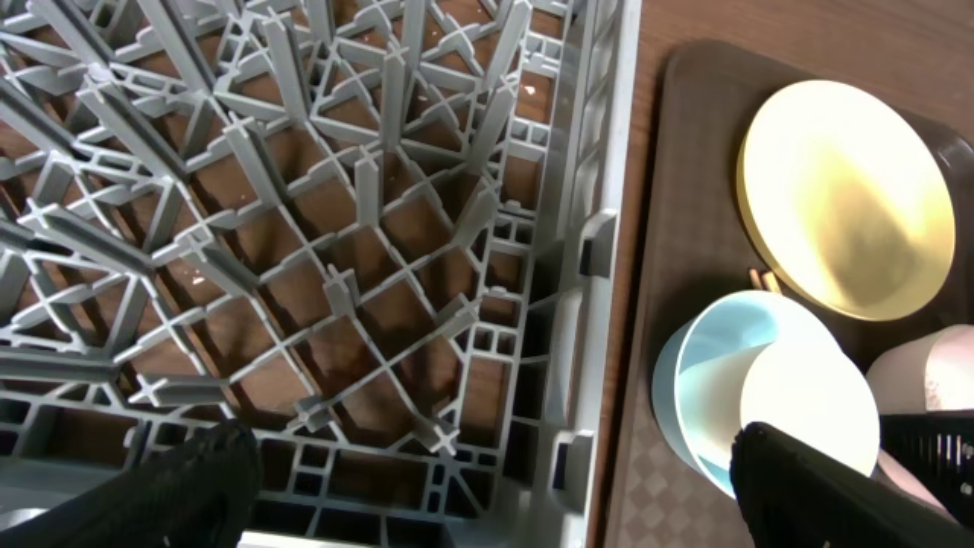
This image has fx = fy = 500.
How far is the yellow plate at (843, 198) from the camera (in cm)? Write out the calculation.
Actual span ≈ 18.0 cm
Edge pixels: (758, 114), (937, 293)
Apparent span = √((937 − 758)² + (293 − 114)²) = 253 px
Depth = focal length × actual span ÷ apparent span = 500 × 18.0 ÷ 253 = 35.6 cm
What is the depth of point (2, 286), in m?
0.238
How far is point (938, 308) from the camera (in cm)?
37.7
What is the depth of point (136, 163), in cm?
26.3
